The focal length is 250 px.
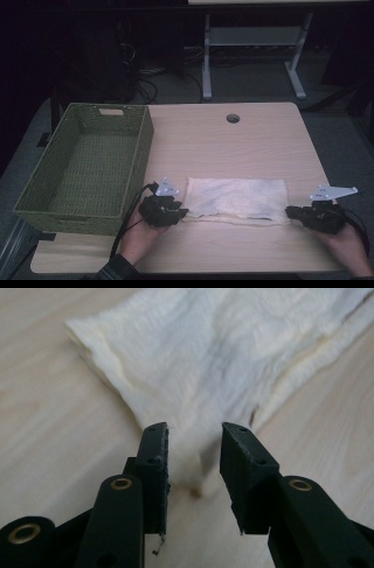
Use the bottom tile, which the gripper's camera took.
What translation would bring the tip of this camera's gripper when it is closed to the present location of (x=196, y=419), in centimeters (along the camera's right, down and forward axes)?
(0.2, -1.3, 3.5)

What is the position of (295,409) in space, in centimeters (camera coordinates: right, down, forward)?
(7.2, -1.2, 17.4)

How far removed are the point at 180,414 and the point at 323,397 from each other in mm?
105

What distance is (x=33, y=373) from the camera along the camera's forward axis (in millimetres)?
156

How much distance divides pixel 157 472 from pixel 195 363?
111 mm

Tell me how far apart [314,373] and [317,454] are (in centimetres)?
6.3

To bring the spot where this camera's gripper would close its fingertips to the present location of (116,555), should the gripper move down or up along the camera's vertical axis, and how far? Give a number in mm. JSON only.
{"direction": "down", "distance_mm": 16}

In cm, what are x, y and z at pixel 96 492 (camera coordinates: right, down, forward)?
(-4.9, 3.5, 13.4)

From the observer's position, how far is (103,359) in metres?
0.158

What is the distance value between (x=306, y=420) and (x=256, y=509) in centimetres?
11.4

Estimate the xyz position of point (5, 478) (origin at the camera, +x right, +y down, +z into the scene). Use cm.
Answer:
(-9.7, 2.7, 12.9)

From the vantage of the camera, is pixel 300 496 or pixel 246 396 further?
pixel 246 396

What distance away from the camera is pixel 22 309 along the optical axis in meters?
0.176

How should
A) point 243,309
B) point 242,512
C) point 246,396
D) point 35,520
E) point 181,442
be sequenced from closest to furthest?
1. point 35,520
2. point 242,512
3. point 181,442
4. point 246,396
5. point 243,309

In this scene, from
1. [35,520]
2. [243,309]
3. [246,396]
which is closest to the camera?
[35,520]

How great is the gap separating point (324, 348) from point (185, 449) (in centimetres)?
14.6

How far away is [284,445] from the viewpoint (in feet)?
0.532

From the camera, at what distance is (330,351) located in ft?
0.661

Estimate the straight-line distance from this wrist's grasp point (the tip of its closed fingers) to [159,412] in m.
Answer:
0.042

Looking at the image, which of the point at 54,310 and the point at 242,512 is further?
the point at 54,310

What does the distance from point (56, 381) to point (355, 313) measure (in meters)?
0.247

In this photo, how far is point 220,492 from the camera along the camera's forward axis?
14.1 centimetres

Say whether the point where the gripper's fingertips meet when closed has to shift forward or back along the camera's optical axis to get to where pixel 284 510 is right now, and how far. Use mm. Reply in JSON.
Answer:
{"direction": "back", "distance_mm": 47}

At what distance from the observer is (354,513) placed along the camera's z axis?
151 mm

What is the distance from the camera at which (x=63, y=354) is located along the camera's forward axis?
0.166 m

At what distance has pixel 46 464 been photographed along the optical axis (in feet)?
0.444

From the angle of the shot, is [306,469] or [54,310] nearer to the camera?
[306,469]
